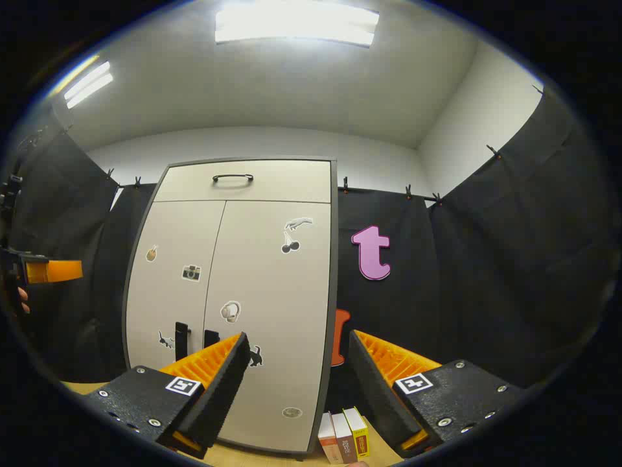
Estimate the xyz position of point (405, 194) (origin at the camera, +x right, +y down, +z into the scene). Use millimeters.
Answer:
(598, -280, 1193)

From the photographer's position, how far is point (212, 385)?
66 mm

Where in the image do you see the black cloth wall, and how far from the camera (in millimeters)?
(464,273), 765 millimeters

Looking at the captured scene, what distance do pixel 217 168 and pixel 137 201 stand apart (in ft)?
2.78

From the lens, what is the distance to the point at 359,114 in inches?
73.87

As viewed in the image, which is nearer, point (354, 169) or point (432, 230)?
point (432, 230)

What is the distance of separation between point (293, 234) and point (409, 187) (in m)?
1.05

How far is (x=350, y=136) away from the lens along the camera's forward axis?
210.1 cm

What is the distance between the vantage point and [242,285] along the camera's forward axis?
1.401 ft

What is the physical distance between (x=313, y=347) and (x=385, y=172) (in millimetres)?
1915

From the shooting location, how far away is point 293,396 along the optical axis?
32.3cm

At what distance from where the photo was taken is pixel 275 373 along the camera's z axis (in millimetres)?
346

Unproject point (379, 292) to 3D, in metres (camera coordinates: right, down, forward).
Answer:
(0.329, 0.313, 0.919)

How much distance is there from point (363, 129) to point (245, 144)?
4.407 feet

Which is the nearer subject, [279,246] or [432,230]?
[279,246]

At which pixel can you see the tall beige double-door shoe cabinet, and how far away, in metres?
(231,292), 0.419 metres

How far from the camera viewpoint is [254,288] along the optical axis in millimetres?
426

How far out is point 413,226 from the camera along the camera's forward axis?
1.08m

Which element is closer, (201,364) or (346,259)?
(201,364)
